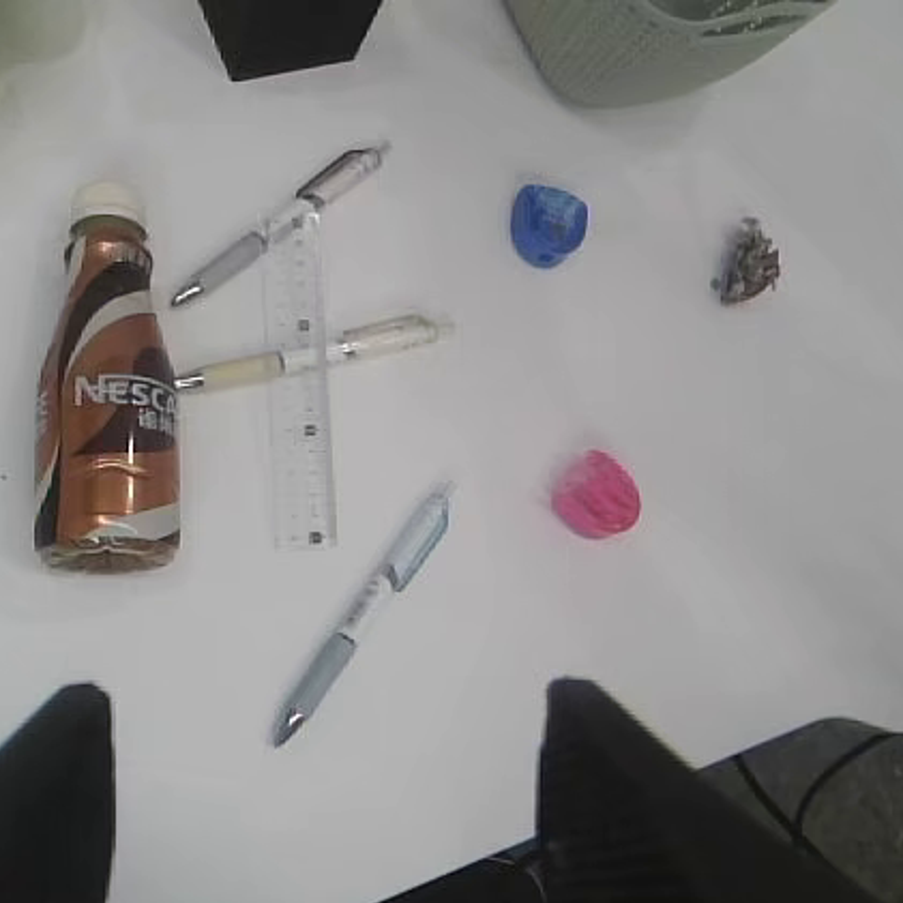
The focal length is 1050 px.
Is the blue pen at (417,541) the wrong answer to 'which is more to the right in this image, the blue pen at (417,541) or the brown Nescafe coffee bottle at (106,391)?'
A: yes B: no
Answer:
B
To move the view from the brown Nescafe coffee bottle at (106,391) over to the blue pen at (417,541), should the camera pan left or right?
A: left B: right
Answer:
B
